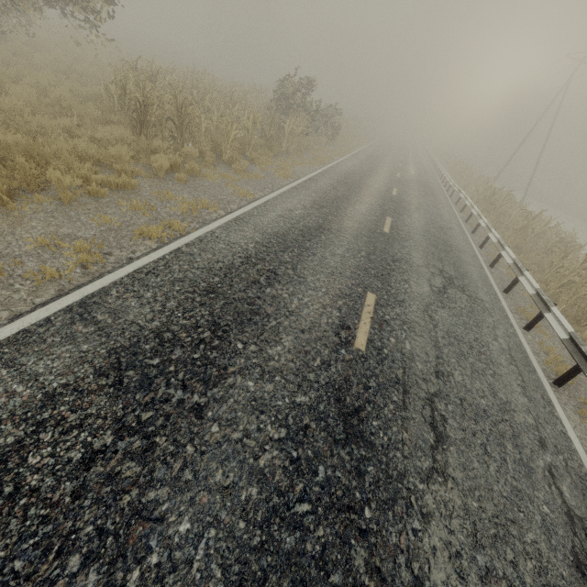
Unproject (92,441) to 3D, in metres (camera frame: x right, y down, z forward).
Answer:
(-1.70, 1.25, 2.48)

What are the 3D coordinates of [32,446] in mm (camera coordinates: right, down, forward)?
(-2085, 1220, 2346)

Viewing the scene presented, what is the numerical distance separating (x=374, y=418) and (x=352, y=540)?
4.23ft

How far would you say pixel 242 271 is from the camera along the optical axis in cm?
516

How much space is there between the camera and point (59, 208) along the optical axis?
5.33m

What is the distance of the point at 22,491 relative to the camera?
2117mm

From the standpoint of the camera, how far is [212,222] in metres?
6.46

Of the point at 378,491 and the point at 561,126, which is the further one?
the point at 561,126

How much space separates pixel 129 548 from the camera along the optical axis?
6.68ft

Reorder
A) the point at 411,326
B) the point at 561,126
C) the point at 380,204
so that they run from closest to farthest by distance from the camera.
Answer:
the point at 411,326 → the point at 380,204 → the point at 561,126

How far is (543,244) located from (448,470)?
16.1 metres

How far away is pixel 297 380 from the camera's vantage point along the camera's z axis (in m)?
3.62

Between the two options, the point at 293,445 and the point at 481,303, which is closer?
the point at 293,445

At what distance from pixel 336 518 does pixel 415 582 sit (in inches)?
29.8

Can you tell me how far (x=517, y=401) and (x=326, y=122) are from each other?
75.4ft

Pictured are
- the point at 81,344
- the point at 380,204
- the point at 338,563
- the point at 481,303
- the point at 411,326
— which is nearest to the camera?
the point at 338,563

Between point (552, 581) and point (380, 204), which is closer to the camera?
point (552, 581)

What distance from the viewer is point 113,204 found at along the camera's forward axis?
6008 millimetres

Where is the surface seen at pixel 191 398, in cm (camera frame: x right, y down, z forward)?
(-106, 108, 303)

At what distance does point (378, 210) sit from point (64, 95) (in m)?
11.2

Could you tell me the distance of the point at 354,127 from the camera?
32.9 m

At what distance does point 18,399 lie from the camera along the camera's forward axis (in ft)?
8.48
